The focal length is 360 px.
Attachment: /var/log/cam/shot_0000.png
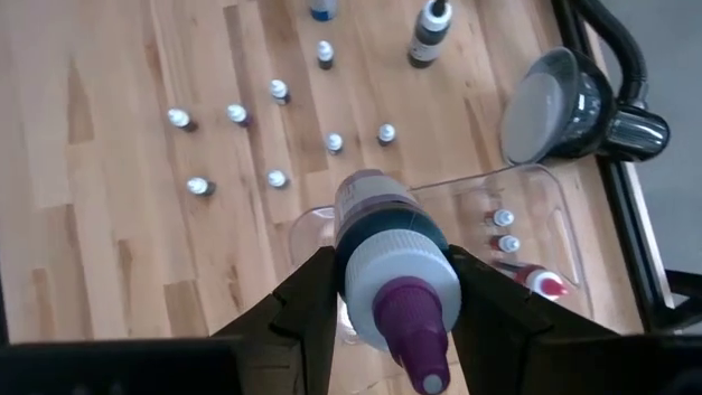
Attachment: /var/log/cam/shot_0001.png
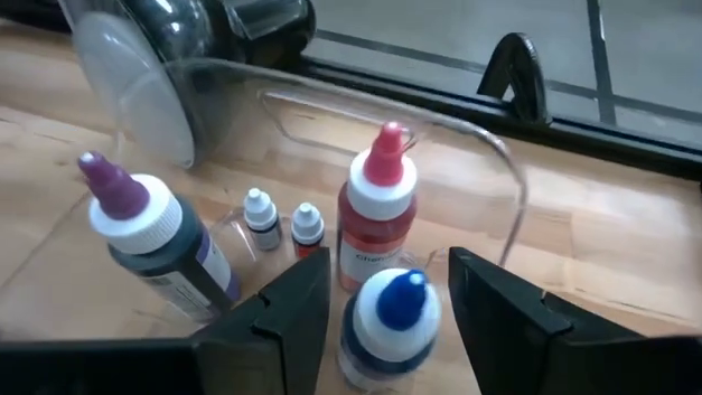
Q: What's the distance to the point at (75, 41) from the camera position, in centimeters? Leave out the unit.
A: 22.2
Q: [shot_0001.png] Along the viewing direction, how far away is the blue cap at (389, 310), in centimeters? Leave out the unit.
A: 10.9
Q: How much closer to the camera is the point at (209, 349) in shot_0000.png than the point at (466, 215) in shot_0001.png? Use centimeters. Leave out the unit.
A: 22.0
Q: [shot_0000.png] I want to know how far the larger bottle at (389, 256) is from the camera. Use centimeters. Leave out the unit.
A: 8.7
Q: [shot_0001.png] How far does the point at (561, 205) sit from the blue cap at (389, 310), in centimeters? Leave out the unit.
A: 21.0
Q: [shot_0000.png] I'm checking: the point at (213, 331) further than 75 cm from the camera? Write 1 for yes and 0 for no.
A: 0
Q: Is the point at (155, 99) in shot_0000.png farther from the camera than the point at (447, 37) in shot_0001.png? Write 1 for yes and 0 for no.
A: 0
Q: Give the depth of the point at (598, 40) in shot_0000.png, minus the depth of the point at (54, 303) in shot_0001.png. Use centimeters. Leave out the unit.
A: 22.5
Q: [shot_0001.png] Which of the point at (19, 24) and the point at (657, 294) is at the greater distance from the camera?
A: point at (19, 24)
